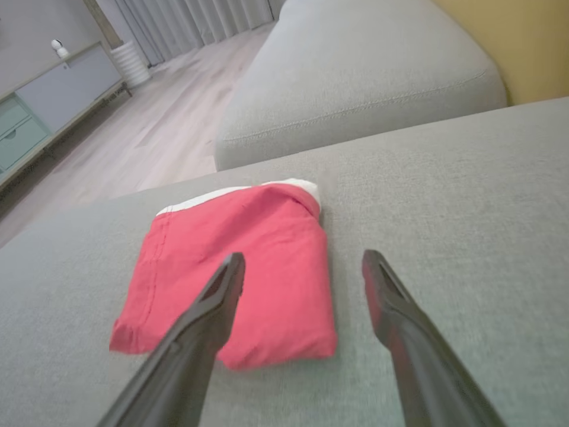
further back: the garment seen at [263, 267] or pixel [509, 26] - Pixel [509, 26].
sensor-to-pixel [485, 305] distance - 0.17 metres.
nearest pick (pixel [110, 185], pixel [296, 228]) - Pixel [296, 228].
